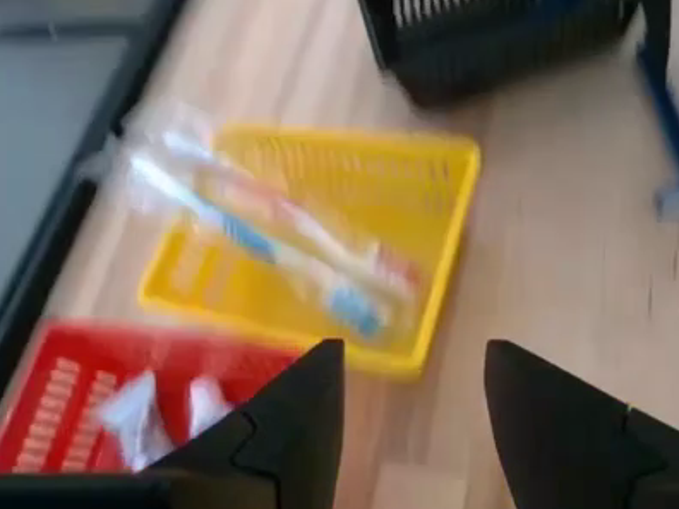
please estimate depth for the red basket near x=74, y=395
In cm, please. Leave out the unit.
30.1
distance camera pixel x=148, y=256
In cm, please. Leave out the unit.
37.0
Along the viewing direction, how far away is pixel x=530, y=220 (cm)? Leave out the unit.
29.4
